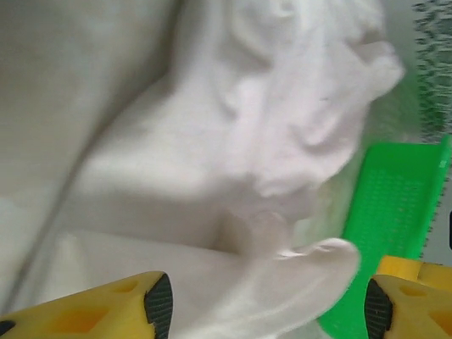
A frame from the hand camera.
**need to line the fingers up with the green basket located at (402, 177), which way, left or right?**
right

**How far must the end effector move forward until its tips are level with the green basket?**
30.9 centimeters

**The cloth located at (192, 186) sits on which side of the fingers, left or right?**
left

**Would moving the gripper 20 centimeters in its pointing direction leave it still before the cloth located at (192, 186)?**
no

